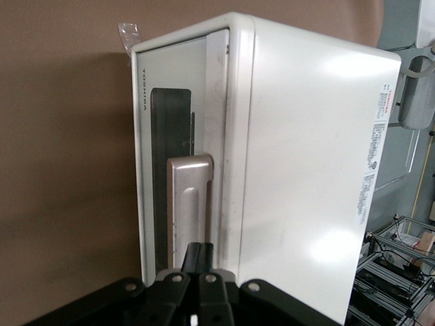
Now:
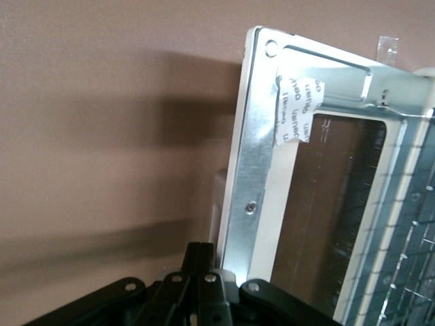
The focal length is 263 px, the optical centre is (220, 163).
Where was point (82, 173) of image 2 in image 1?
out of view
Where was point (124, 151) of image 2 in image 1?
out of view
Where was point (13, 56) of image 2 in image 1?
out of view
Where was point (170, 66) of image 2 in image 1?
out of view
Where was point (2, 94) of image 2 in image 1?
out of view
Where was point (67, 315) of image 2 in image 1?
on the gripper
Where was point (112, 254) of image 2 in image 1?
out of view
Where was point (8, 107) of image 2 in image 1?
out of view
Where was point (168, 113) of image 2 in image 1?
out of view
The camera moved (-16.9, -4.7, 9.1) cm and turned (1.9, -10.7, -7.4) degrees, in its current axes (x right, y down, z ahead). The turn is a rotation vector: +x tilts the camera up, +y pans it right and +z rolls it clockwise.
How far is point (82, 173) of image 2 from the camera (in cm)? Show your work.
Match in image 1: out of view, so can't triangulate
Depth ≈ 15.1 cm
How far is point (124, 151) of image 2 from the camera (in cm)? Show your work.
Match in image 1: out of view, so can't triangulate
Depth ≈ 15.7 cm
